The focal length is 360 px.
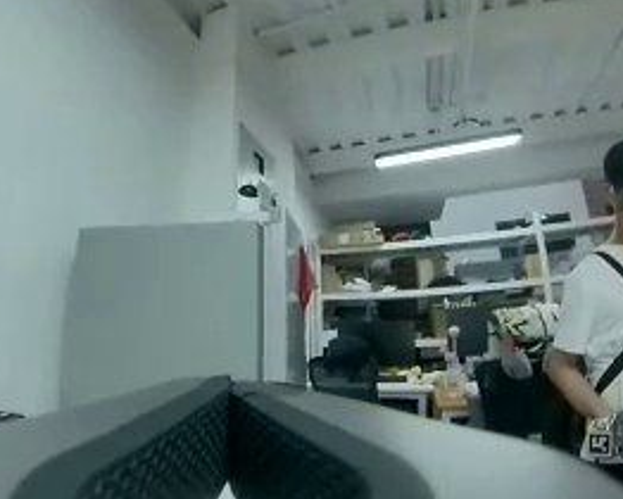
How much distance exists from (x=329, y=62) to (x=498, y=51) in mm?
1233

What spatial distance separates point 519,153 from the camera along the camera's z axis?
3.51m

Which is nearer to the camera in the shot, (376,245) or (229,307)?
(229,307)

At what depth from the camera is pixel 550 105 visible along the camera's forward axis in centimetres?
296.6

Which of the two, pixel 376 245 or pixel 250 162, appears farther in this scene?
pixel 376 245

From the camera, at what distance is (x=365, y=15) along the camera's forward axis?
1896mm

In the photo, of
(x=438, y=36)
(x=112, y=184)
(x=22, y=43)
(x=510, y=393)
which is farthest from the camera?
(x=438, y=36)

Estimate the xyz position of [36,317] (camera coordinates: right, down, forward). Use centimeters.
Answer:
(-70.5, 20.2, 77.0)

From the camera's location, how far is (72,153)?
90.1cm

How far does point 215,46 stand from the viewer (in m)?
1.63

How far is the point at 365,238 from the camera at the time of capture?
3291 millimetres

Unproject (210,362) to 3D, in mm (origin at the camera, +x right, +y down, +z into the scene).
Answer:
(-204, 241, 725)

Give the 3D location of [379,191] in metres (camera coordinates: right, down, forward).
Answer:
(0.729, -0.608, 3.841)

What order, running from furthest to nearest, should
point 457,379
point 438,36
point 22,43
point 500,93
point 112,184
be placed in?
point 500,93
point 457,379
point 438,36
point 112,184
point 22,43

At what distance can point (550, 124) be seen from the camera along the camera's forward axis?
320.1cm

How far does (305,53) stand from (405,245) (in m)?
1.81

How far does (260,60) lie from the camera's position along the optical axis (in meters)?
1.95

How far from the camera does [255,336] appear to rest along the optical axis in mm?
729

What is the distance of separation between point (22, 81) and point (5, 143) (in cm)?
19.9

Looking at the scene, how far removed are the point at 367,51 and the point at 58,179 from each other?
193.1cm

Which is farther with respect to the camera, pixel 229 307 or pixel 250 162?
pixel 250 162

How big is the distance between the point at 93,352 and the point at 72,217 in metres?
0.42

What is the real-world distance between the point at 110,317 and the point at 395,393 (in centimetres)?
223.0
